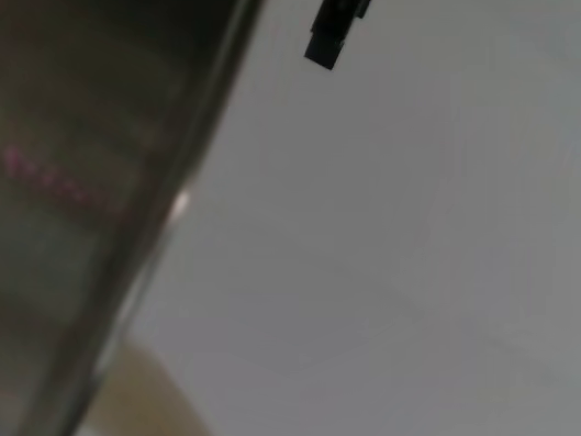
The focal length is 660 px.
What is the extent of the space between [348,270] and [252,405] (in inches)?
5.35

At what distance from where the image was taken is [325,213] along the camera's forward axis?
56.1 cm

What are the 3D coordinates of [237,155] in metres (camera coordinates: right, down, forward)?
(-0.043, -0.051, 0.541)

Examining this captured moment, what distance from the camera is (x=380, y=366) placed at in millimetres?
535

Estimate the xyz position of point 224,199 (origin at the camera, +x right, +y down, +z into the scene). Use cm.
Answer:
(-5.3, -1.5, 53.9)

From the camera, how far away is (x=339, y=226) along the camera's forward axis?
1.843 feet

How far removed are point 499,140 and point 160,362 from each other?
352 millimetres

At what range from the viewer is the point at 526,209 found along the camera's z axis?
23.65 inches

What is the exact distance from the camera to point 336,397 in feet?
1.71

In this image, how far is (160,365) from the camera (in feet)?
1.64

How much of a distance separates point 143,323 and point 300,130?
0.20m

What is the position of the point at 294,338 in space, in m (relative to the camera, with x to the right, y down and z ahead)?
(0.004, 0.098, 0.535)

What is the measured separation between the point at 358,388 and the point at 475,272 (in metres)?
0.15

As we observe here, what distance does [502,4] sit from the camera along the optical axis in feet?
1.98

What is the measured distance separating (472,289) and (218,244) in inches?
8.85

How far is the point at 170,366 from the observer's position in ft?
1.64

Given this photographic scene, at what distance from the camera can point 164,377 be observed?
0.50 m

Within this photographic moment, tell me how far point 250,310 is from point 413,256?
149mm
